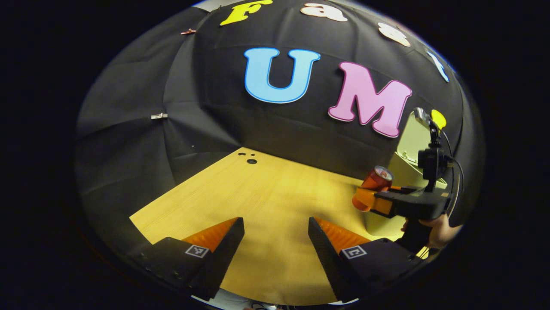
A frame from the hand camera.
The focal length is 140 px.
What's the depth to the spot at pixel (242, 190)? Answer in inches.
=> 18.9 inches
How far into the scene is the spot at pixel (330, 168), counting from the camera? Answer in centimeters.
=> 68.2 centimeters
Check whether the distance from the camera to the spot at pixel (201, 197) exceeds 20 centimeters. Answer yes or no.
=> Yes
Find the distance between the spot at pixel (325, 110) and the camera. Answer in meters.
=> 0.526 meters
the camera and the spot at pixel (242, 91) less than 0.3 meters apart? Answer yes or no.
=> No
